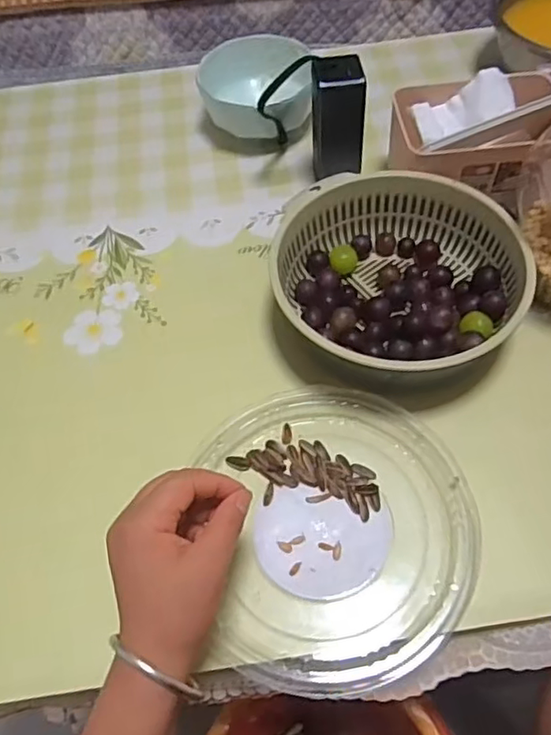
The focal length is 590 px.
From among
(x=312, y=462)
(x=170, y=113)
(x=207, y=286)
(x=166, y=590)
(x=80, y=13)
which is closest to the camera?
(x=166, y=590)

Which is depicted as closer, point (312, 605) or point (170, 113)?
point (312, 605)

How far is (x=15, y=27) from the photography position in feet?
3.79

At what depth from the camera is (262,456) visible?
498 millimetres

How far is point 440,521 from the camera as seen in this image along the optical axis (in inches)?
18.25

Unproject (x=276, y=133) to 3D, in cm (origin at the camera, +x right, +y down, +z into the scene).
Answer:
(0.2, -27.2, 69.4)

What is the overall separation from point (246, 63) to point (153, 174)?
175 millimetres

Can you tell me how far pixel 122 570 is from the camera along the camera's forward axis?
35.1 cm

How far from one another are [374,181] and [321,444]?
27.3 centimetres

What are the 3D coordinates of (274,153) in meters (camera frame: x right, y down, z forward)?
(-0.001, -0.258, 0.717)

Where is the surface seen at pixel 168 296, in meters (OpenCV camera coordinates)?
(-0.110, -0.073, 0.613)

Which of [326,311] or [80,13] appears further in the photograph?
[80,13]

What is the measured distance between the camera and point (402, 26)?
4.037 feet

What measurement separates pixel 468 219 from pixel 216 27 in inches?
33.79

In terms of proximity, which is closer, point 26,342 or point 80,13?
point 26,342

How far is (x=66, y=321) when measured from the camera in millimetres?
606

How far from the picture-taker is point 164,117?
30.46 inches

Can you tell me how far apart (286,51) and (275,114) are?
0.12m

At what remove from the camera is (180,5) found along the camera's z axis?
45.48 inches

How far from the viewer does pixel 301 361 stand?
1.861 ft

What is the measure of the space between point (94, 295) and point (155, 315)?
73 millimetres

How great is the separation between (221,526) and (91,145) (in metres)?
0.57

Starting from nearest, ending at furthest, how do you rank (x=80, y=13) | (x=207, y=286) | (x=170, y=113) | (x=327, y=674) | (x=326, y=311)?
1. (x=327, y=674)
2. (x=326, y=311)
3. (x=207, y=286)
4. (x=170, y=113)
5. (x=80, y=13)
